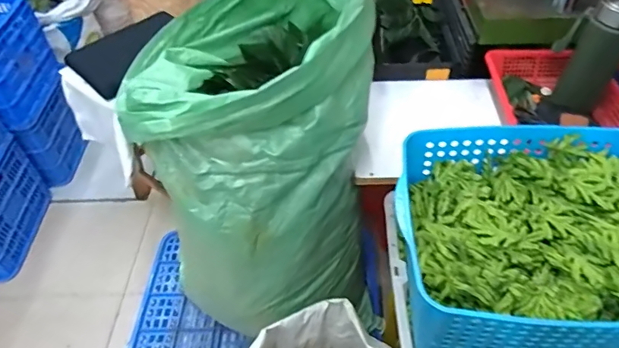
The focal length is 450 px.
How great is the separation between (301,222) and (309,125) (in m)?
0.173

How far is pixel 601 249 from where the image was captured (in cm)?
52.6

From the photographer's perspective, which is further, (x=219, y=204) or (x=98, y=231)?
(x=98, y=231)

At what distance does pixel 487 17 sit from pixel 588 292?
57.8 cm

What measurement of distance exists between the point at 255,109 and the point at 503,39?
0.608m

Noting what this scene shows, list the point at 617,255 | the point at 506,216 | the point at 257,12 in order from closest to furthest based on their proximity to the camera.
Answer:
the point at 617,255
the point at 506,216
the point at 257,12

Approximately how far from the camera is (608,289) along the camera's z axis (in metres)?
0.488

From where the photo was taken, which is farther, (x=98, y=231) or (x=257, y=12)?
(x=98, y=231)

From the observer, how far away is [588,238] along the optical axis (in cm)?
54.1

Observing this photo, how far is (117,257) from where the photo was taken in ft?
5.560

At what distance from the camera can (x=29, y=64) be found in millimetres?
1726

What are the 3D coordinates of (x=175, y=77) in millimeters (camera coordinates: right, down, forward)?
(-215, -158, 747)

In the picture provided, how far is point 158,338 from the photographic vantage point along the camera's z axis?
1094 mm

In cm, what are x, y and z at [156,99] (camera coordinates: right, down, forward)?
(-18.6, -9.1, 56.4)

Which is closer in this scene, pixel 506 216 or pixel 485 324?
pixel 485 324

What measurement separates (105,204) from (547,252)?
1670 millimetres

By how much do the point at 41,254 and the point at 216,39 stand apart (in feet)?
4.260

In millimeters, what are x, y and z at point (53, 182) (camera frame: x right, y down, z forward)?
(-1017, 35, 1868)

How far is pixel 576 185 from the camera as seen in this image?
581 mm

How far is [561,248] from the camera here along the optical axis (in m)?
0.547

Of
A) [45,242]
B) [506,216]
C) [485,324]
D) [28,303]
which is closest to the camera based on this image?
[485,324]

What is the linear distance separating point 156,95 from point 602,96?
783 mm

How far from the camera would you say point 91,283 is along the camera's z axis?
1.634m
